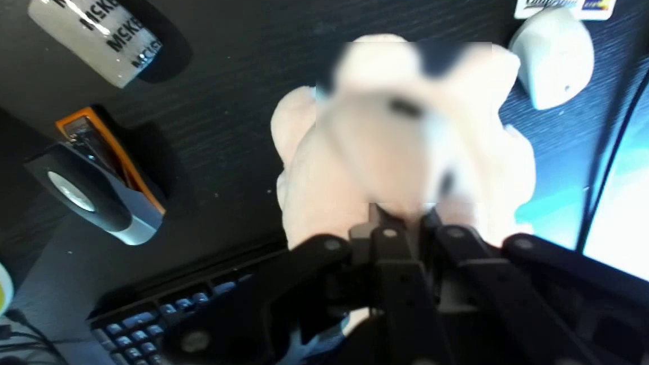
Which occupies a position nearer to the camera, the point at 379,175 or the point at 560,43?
the point at 379,175

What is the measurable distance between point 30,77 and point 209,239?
0.710ft

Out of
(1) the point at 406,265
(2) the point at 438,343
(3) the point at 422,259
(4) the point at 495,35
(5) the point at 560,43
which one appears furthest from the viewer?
(4) the point at 495,35

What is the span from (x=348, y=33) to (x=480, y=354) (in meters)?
0.323

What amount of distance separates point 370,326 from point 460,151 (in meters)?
0.092

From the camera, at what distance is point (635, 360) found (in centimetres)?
9.4

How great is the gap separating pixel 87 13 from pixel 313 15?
170 mm

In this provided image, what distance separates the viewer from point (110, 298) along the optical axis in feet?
1.540

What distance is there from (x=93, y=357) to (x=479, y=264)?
21.75 inches

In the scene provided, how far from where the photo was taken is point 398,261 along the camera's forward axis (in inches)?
4.26

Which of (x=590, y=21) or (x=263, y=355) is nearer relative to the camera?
(x=263, y=355)

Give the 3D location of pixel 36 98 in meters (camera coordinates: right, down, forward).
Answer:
(-0.247, -0.073, 0.357)

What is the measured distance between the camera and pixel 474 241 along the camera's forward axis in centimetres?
12.5

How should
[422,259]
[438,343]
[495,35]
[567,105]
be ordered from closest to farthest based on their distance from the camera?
[438,343], [422,259], [495,35], [567,105]

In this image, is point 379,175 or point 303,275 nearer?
point 303,275

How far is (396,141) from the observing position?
0.526 feet

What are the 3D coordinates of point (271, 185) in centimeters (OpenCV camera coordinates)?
(-5.4, 0.3, 42.4)

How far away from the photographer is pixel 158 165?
15.72 inches

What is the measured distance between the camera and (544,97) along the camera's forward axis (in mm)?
386

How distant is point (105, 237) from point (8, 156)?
0.113 metres

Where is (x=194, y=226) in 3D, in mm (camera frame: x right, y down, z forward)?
(-136, 46, 437)

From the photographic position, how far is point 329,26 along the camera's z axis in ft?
1.171

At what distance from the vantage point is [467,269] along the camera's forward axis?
10.4 cm
